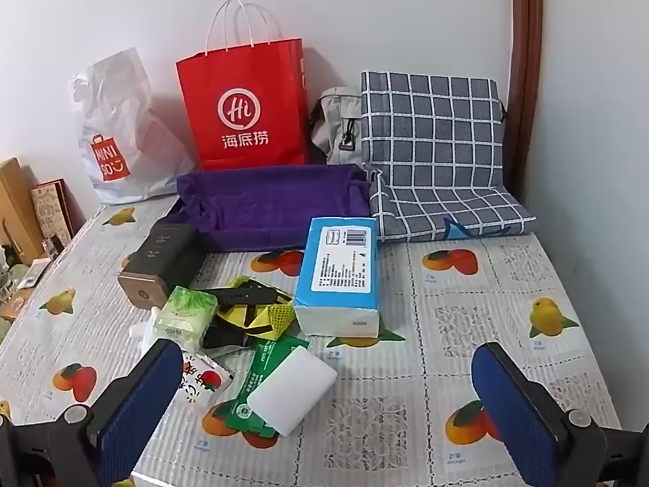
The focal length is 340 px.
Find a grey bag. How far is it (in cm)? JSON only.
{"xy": [337, 110], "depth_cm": 61.5}
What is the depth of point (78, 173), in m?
0.79
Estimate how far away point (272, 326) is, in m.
0.37
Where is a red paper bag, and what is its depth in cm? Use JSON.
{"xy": [245, 95], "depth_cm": 57.9}
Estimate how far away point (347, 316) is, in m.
0.35
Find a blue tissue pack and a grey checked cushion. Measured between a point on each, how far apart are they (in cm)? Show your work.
Blue tissue pack: pixel (337, 289), depth ≈ 36.1 cm
Grey checked cushion: pixel (432, 135), depth ≈ 55.9 cm
Difference across the image ≈ 29.8 cm
Depth difference = 55.9 - 36.1 = 19.8 cm
Total distance = √(difference across the image² + depth difference²) = √(29.8² + 19.8²) = 35.8 cm
